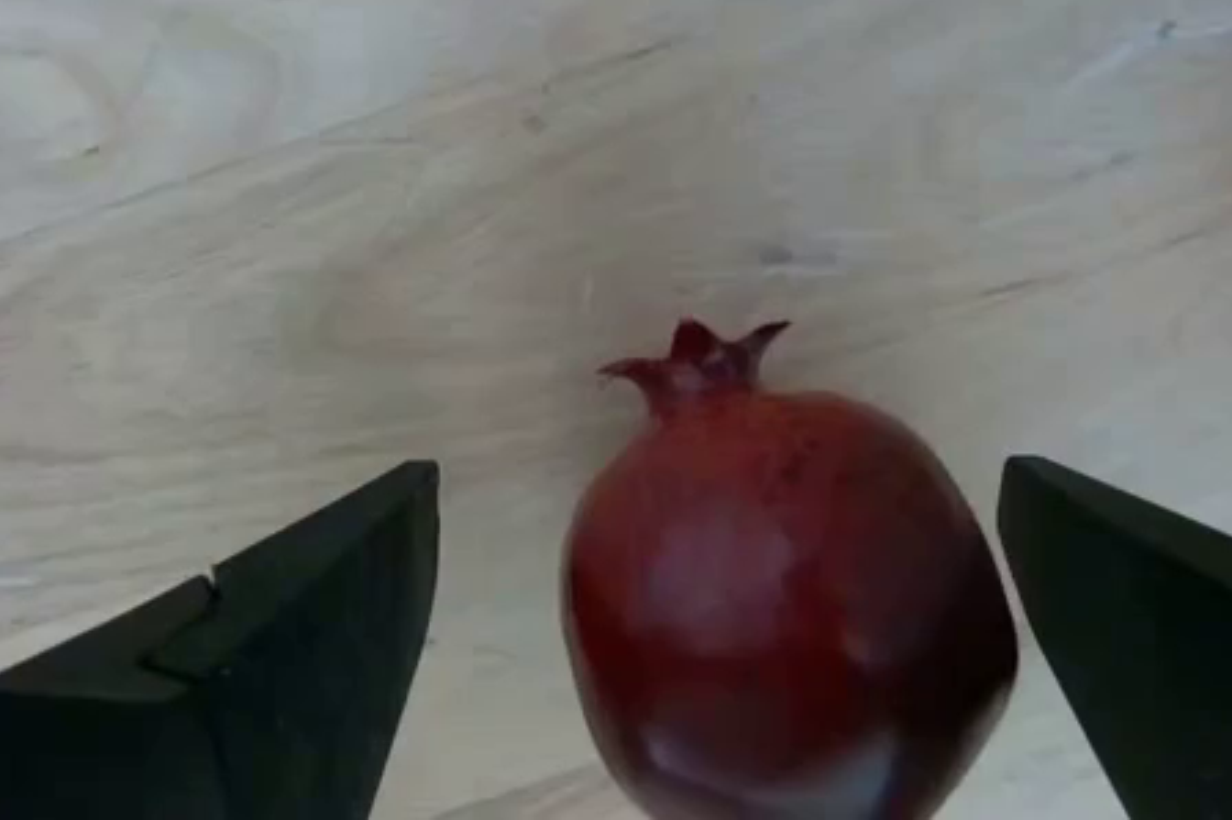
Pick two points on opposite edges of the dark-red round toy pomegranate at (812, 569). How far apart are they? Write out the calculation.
Actual span ≈ 4.4 cm
Edges: (565, 569), (994, 569)
Apparent span = 994 - 565 = 429 px
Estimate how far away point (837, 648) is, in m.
0.082
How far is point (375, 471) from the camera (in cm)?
12.1
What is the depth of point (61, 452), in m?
0.118
